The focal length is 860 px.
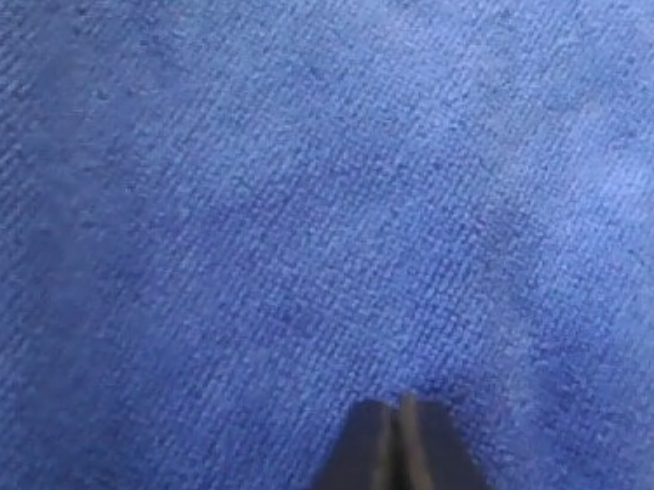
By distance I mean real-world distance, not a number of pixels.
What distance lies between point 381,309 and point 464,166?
2.5 cm

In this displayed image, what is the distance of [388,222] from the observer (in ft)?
0.402

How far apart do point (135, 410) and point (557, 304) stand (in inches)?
2.37

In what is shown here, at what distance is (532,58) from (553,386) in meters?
0.050

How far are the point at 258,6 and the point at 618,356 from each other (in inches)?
2.87

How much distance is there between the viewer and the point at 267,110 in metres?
0.123

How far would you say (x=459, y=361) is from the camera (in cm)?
11.9

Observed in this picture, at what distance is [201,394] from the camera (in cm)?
11.5

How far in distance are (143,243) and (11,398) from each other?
0.99 inches

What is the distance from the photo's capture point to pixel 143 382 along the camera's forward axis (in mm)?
115

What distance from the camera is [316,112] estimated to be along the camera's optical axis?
0.124 meters

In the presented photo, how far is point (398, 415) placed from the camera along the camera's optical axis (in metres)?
0.110

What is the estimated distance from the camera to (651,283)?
0.410 feet

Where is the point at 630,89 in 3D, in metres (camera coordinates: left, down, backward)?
(-0.048, -0.024, -0.132)

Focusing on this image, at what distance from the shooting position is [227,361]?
0.382 feet

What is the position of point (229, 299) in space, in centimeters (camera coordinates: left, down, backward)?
(1.3, 0.7, -11.8)

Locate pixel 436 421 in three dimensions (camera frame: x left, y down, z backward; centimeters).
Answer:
(-1.4, 2.2, -10.7)
